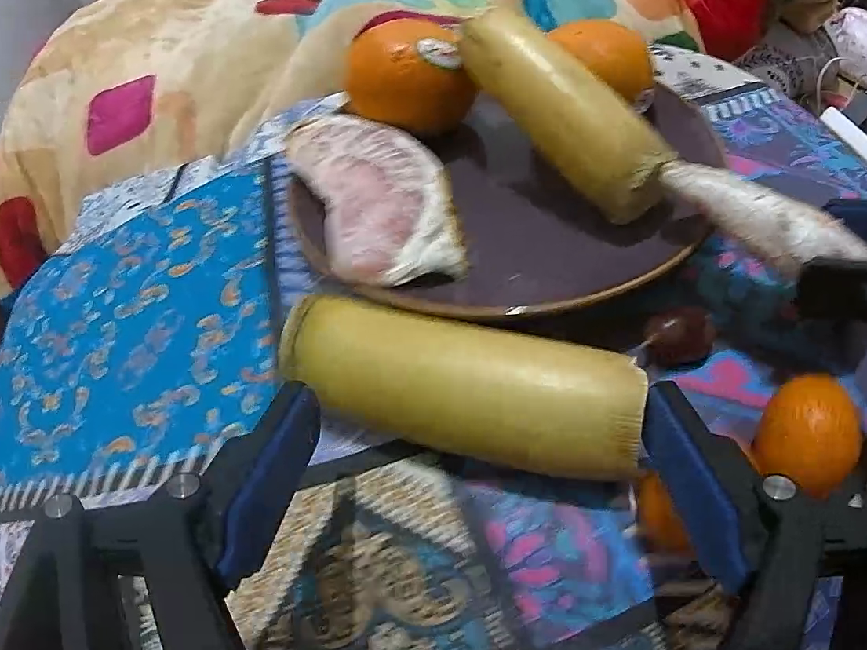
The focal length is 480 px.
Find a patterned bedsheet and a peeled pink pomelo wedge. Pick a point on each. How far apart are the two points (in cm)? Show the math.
Patterned bedsheet: at (431, 612), depth ≈ 10.3 cm
Peeled pink pomelo wedge: at (392, 230), depth ≈ 16.1 cm
Offset across the image ≈ 10.5 cm
Depth offset = 16.1 - 10.3 = 5.8 cm
Total distance = sqrt(offset across the image^2 + depth offset^2) = sqrt(10.5^2 + 5.8^2) = 12.0 cm
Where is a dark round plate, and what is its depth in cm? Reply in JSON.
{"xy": [540, 251], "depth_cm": 17.6}
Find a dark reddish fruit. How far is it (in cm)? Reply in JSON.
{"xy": [680, 336], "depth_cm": 14.3}
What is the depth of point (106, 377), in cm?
15.9
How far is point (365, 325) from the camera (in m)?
0.134
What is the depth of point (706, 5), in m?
0.489
